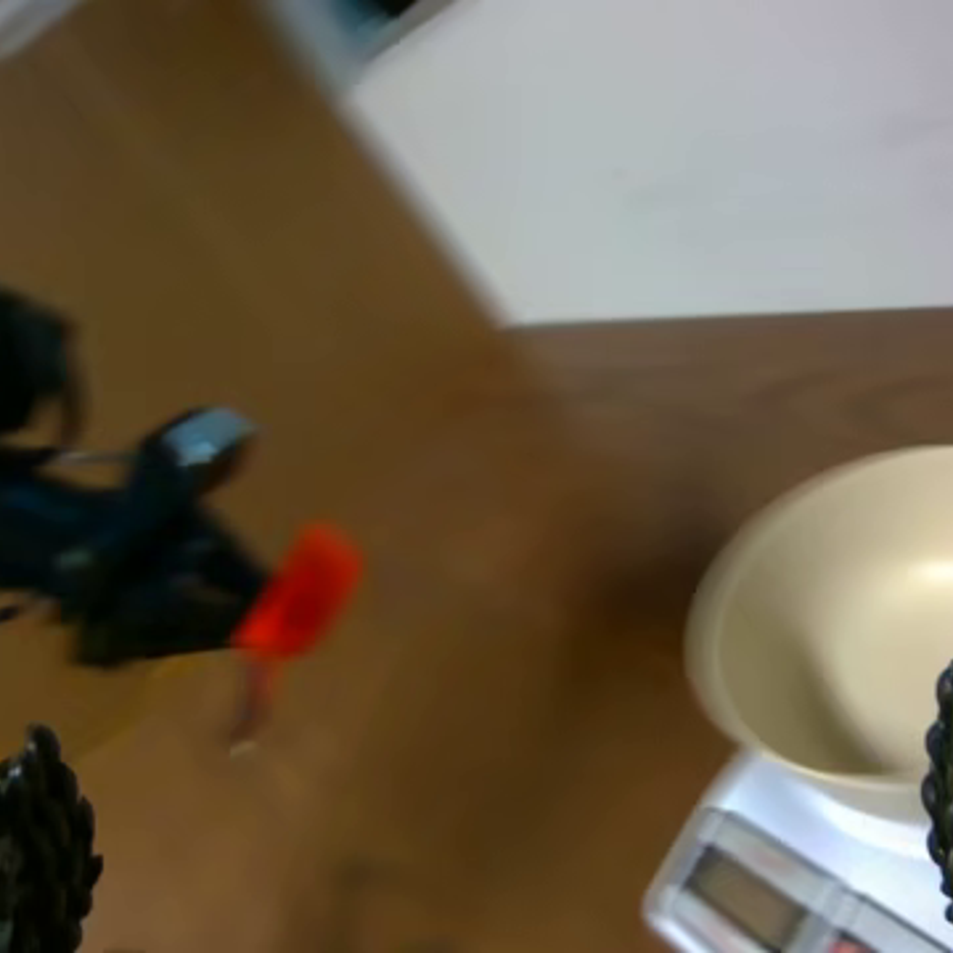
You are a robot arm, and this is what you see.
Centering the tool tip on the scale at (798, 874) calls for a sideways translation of 13.6 centimeters right.
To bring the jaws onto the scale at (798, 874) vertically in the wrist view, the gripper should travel 23.7 centimeters down.
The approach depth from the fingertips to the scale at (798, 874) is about 19.0 centimeters.
